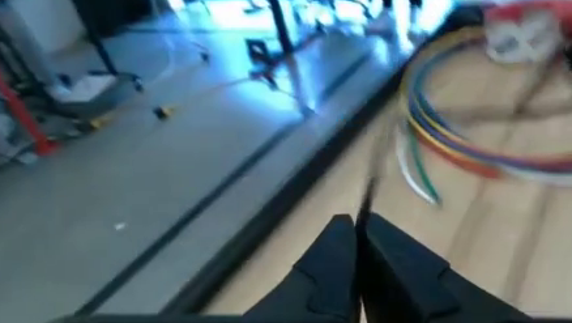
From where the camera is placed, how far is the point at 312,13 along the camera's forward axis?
11.192 feet

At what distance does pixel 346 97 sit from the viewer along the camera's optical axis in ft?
7.75

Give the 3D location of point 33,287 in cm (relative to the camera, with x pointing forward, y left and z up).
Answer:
(169.7, 99.1, -49.4)

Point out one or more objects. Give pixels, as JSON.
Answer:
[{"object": "cord", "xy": [368, 203]}]

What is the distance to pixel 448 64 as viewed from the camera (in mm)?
560

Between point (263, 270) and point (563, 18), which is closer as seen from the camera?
point (263, 270)

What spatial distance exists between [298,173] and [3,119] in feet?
10.21

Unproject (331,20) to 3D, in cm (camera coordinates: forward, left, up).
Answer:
(334.3, -36.2, 111.7)

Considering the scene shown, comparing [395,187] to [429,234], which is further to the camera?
[395,187]

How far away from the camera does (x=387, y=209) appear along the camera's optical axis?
14.42 inches

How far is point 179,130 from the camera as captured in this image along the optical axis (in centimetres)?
252.9

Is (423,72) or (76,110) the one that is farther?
(76,110)

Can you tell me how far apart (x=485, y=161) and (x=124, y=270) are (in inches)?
61.59

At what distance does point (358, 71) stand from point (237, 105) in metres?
0.78

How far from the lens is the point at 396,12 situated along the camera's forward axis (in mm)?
3228

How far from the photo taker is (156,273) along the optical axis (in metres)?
1.58

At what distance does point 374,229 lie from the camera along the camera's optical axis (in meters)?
0.09

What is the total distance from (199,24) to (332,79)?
86.08 inches
